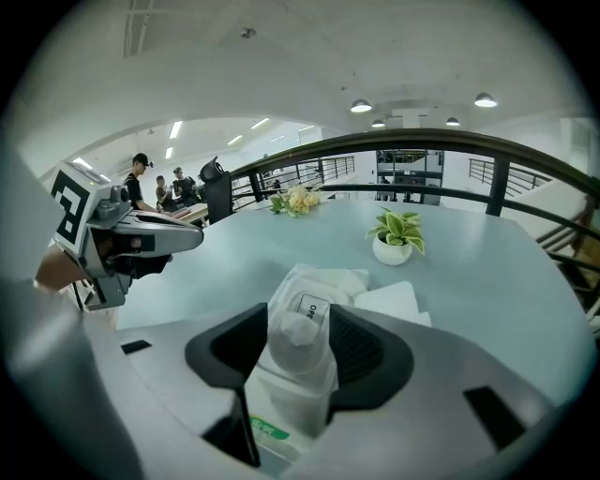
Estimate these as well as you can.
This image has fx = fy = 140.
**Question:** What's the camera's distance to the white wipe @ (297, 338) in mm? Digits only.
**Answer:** 94

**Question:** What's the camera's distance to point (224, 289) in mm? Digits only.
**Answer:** 222

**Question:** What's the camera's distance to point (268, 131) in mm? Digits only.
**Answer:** 4720

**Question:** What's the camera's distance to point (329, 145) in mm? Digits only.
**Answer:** 562

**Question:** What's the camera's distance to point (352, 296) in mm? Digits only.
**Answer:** 127

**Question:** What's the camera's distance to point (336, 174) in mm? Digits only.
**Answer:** 5194

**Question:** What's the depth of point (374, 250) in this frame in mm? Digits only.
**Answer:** 216

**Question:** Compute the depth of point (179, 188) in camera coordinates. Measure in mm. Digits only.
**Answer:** 2404

